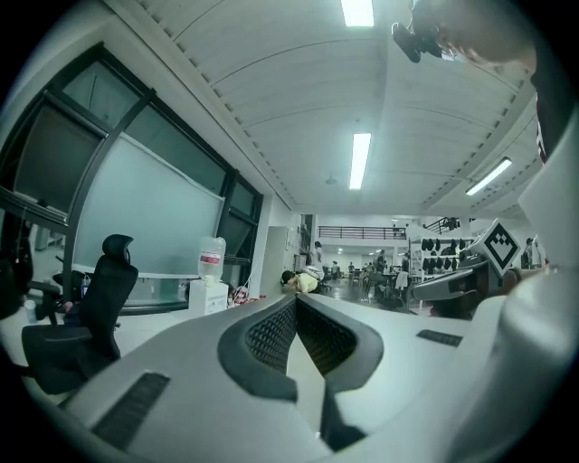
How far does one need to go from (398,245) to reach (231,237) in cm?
483.6

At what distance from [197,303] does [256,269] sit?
149.1cm

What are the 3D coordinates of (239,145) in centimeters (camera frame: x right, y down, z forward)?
(-73.6, -120.8, 168.8)

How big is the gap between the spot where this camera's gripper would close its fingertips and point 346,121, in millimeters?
1973

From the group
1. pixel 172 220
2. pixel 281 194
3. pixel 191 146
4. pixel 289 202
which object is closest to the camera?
pixel 172 220

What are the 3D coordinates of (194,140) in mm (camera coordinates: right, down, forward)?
(-1277, -1181, 1382)

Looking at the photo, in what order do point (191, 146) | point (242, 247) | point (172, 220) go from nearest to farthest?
point (172, 220) → point (191, 146) → point (242, 247)

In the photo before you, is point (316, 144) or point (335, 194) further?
point (335, 194)

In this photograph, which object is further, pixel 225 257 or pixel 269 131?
pixel 225 257

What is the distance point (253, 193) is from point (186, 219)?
63.02 inches

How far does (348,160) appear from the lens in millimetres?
2005

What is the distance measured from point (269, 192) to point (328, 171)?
1.287 m

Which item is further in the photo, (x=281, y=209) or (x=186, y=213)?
(x=281, y=209)

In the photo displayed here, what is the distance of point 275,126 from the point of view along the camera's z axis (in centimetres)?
156.0

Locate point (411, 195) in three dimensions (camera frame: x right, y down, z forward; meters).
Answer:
(2.782, -0.804, 2.534)

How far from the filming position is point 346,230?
437.5cm

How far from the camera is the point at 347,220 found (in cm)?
443.0

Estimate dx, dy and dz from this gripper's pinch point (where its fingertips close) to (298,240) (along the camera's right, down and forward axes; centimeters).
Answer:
(18.0, 18.9, 323.3)

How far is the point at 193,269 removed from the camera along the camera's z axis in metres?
1.533

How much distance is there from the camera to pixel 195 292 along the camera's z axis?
1103 mm

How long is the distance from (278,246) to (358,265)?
289.3 centimetres

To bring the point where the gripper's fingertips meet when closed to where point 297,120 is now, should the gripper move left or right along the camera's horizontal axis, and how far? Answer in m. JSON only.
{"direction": "right", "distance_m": 0.065}

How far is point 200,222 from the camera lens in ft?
5.392

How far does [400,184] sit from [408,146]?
1023 mm

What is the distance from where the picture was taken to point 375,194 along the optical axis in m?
2.836

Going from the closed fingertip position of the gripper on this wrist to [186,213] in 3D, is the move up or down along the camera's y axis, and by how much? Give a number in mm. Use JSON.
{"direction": "up", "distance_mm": 256}

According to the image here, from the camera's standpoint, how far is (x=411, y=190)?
2.355m
